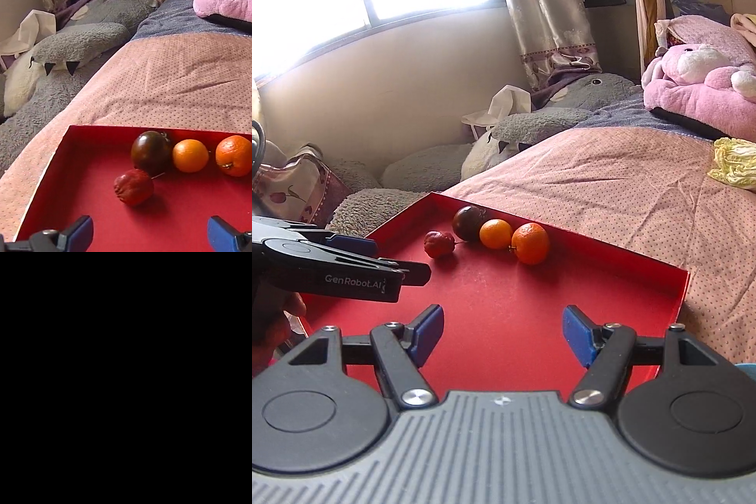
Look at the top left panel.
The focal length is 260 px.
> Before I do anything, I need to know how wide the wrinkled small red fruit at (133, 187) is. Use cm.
3.3
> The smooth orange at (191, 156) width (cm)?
3.6
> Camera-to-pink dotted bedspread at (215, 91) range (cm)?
35.8
